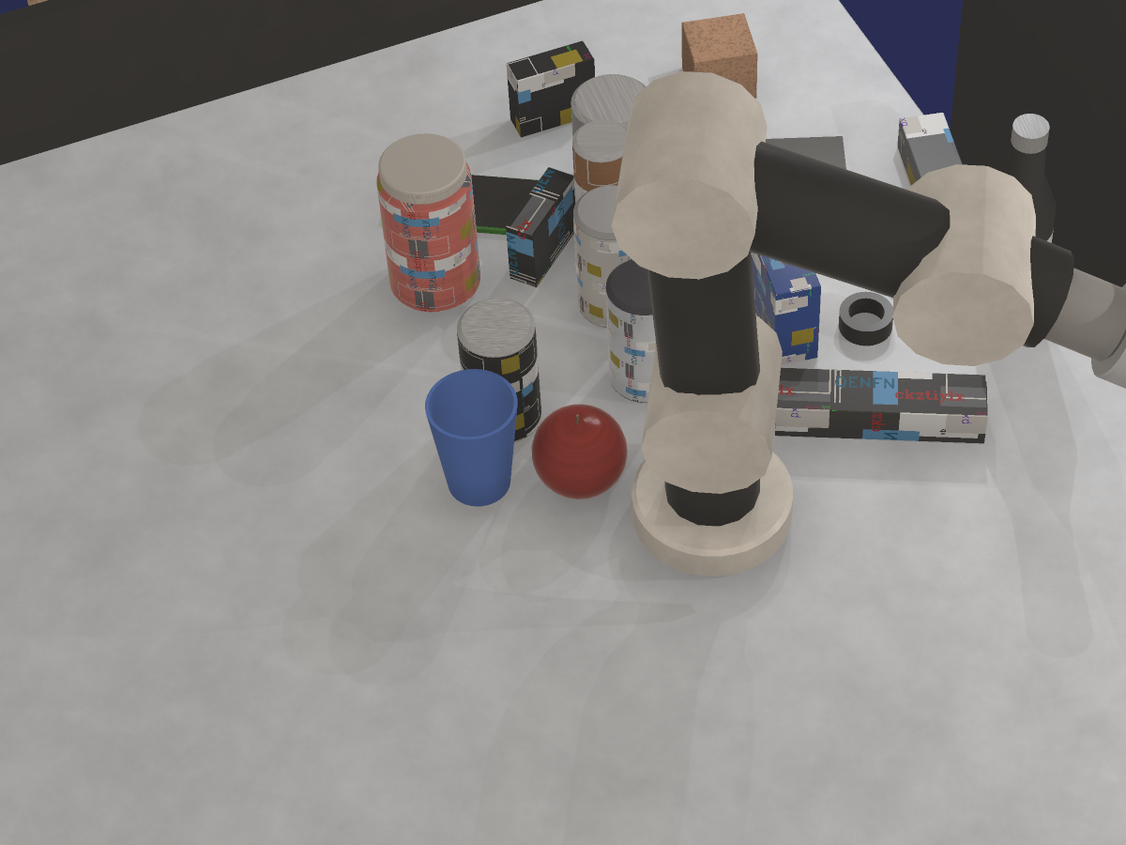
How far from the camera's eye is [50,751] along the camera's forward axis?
2093 mm

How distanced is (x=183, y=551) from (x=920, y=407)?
0.64 metres

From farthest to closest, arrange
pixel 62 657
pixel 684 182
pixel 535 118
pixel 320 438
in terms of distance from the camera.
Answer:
pixel 535 118 → pixel 320 438 → pixel 62 657 → pixel 684 182

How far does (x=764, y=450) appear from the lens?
205.8 cm

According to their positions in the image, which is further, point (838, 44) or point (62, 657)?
point (838, 44)

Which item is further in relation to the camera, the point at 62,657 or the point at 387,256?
the point at 387,256

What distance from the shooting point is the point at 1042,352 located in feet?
7.62

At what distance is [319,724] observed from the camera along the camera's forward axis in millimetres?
2100

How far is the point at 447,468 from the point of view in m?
2.21

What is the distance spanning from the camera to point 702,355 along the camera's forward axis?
6.587 feet

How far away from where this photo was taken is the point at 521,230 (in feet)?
7.70

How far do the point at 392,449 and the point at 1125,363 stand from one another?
2.144ft

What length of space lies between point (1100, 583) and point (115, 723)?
0.81 metres

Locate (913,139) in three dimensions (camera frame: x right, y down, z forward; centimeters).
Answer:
(32.6, -26.3, 244.7)

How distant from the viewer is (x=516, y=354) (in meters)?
2.19

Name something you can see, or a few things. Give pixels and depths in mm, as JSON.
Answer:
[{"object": "box", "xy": [722, 49], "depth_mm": 2505}, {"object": "cup", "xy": [474, 433], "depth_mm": 2245}]

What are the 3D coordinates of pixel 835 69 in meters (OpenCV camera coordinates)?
(0.266, -0.343, 2.567)

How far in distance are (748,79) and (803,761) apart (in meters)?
0.76
